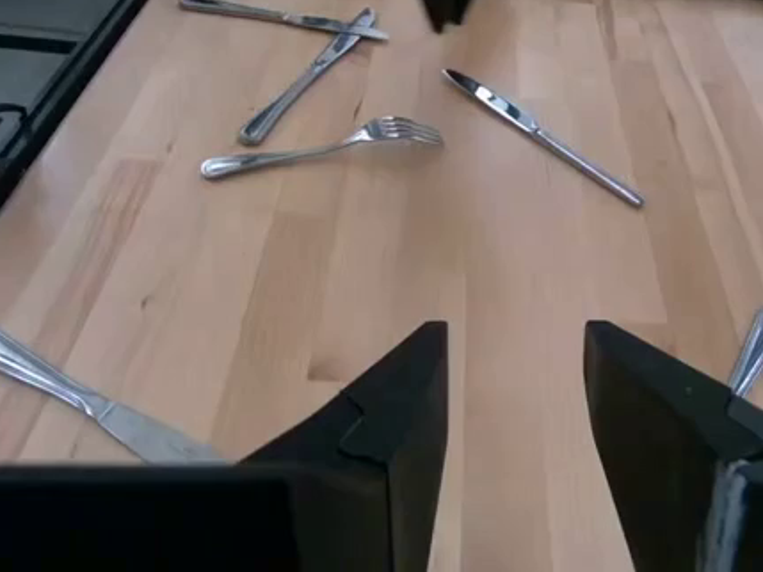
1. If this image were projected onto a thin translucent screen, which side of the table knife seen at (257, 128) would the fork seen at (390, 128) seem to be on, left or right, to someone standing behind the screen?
left
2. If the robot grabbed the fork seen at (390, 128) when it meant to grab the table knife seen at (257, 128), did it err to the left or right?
right
